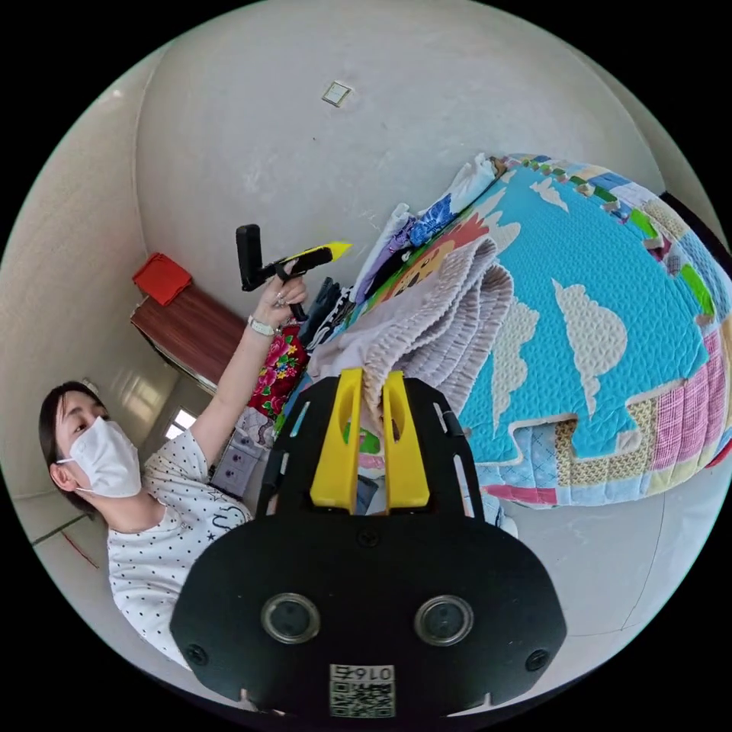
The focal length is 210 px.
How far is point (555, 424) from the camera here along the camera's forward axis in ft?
0.391

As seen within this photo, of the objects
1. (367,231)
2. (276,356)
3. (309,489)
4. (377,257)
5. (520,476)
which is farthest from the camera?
(276,356)

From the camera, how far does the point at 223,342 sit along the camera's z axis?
1.764m

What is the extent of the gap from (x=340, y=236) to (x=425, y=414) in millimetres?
1248

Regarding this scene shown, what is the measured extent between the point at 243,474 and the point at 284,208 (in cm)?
455.0

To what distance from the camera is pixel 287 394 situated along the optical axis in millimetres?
1235

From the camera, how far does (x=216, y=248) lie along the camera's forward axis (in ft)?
4.184

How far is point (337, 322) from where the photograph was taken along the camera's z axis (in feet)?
3.582

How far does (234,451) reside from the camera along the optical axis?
3.719 metres

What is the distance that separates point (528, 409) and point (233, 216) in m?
1.706

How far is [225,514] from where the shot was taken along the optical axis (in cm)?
37.8

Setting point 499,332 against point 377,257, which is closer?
point 499,332

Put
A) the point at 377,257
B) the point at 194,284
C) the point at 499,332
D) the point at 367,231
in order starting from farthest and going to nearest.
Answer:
the point at 194,284
the point at 367,231
the point at 377,257
the point at 499,332

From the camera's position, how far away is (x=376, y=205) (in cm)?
85.6

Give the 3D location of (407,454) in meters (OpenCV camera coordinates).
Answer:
(0.014, 0.029, 0.072)

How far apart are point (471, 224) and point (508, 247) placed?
22.7 centimetres

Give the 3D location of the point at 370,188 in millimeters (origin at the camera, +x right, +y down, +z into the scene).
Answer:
(11, -859, 789)

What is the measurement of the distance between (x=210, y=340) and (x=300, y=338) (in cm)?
117.7

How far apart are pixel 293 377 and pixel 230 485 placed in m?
3.933

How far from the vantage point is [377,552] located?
0.136ft

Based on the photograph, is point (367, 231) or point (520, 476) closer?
point (520, 476)

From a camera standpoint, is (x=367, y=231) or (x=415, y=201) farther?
(x=367, y=231)

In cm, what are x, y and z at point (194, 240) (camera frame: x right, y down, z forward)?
(-143.6, -108.9, 122.1)
